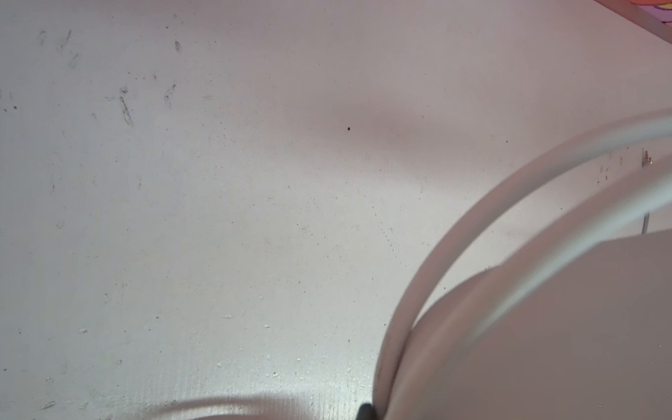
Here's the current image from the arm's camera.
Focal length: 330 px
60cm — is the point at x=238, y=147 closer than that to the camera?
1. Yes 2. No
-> 1
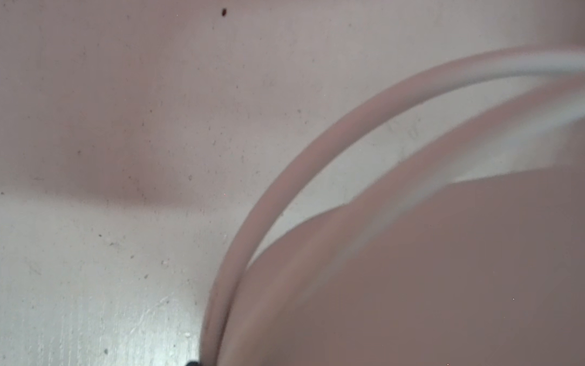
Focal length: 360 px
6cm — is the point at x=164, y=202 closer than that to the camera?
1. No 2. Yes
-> 1
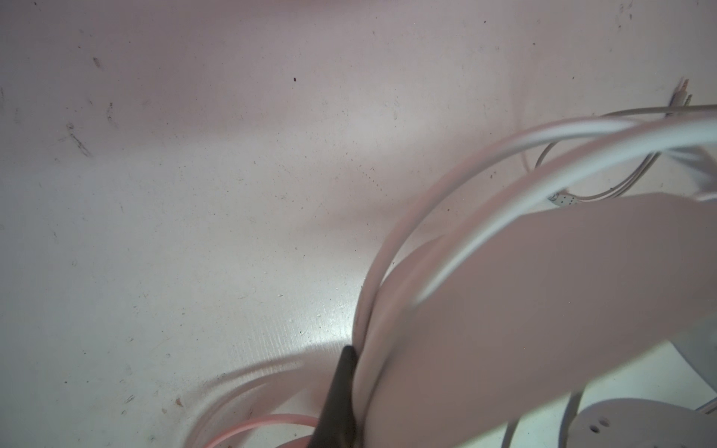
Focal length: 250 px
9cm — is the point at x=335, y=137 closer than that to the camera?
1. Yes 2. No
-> 2
